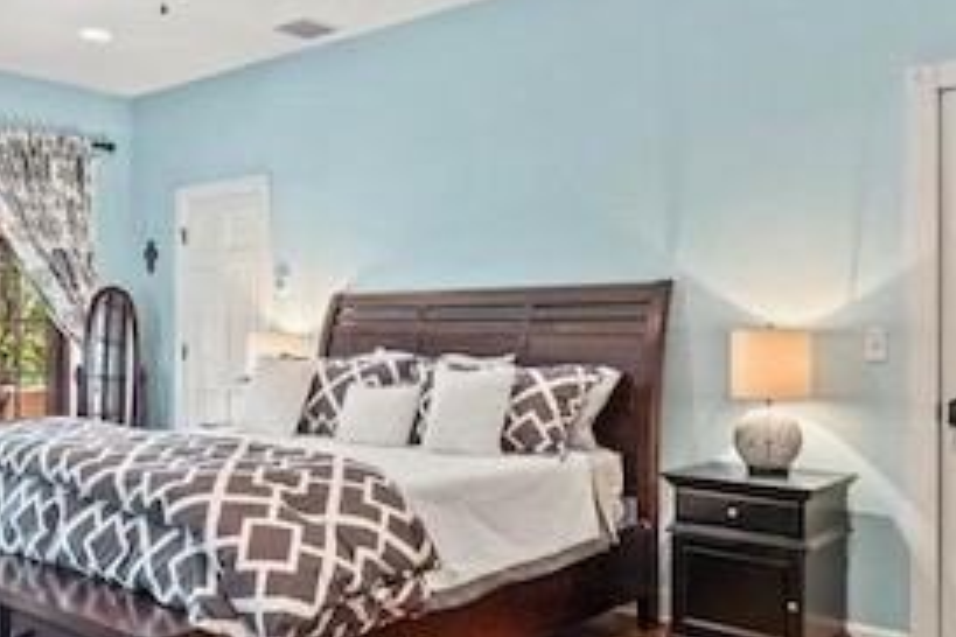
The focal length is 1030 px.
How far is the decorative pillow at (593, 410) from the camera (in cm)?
418.4
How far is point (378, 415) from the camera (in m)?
4.359
